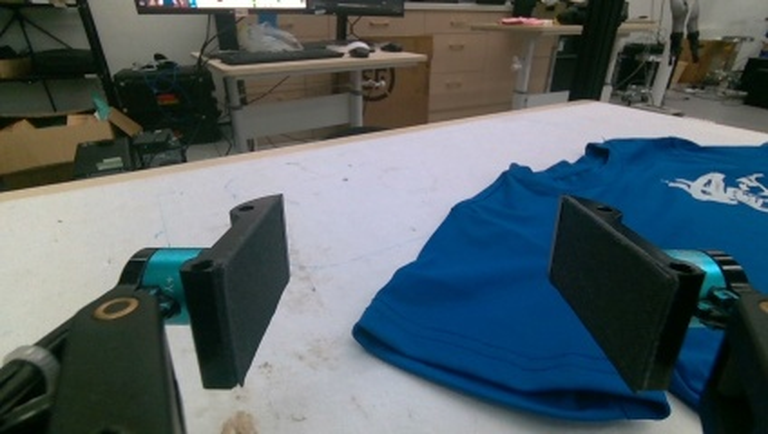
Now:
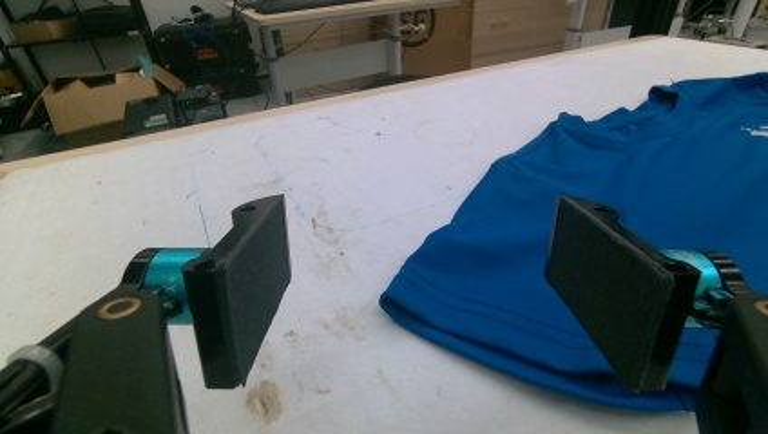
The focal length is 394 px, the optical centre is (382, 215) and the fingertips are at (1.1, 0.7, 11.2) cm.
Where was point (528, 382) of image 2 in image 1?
[491, 402]
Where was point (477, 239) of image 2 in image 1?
[442, 274]
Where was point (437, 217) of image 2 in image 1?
[403, 256]
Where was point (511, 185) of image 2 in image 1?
[470, 226]
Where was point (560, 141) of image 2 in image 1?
[512, 188]
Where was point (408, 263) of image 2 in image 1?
[378, 296]
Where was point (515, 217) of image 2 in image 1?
[475, 255]
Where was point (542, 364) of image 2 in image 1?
[504, 385]
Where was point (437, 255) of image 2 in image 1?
[405, 289]
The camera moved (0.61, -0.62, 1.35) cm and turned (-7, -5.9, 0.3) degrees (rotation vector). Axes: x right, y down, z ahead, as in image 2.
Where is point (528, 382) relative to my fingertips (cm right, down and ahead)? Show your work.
Same point in image 1: (491, 402)
Lens distortion: small
Without the rotation = (491, 402) rotated by (7, 5.9, -0.3) degrees = (530, 350)
Parallax in y = 350 − 382 = -32 px
Pixels from centre = 350 − 215 = 135 px
Depth = (focal length × move down − pixels from centre × move ahead) ÷ parallax = (394 × (-0.62) − 135 × 1.35) ÷ (-32) = (-244.28 − 182.25) ÷ (-32) = -426.53 ÷ (-32) = 13.3 cm
Right of the camera = (x − centre x) × depth ÷ focal length = (528 − 382) × 13.3 ÷ 394 = 4.9 cm
Down from the camera = (y − centre y) × depth ÷ focal length = (382 − 215) × 13.3 ÷ 394 = 5.6 cm
Offset = (right, down, depth) − fingertips = (4.9, 5.6, 13.3) − (1.1, 0.7, 11.2) = (3.8, 4.9, 2.1) cm
Between the fingers? no
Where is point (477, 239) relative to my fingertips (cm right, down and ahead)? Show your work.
Same point in image 1: (442, 274)
Lens distortion: small
Without the rotation = (442, 274) rotated by (7, 5.9, -0.3) degrees = (484, 226)
Parallax in y = 226 − 239 = -13 px
Pixels from centre = 226 − 215 = 11 px
Depth = (focal length × move down − pixels from centre × move ahead) ÷ parallax = (394 × (-0.62) − 11 × 1.35) ÷ (-13) = (-244.28 − 14.85) ÷ (-13) = -259.13 ÷ (-13) = 19.9 cm
Right of the camera = (x − centre x) × depth ÷ focal length = (477 − 382) × 19.9 ÷ 394 = 4.8 cm
Down from the camera = (y − centre y) × depth ÷ focal length = (239 − 215) × 19.9 ÷ 394 = 1.2 cm
Offset = (right, down, depth) − fingertips = (4.8, 1.2, 19.9) − (1.1, 0.7, 11.2) = (3.7, 0.5, 8.7) cm
Between the fingers? no
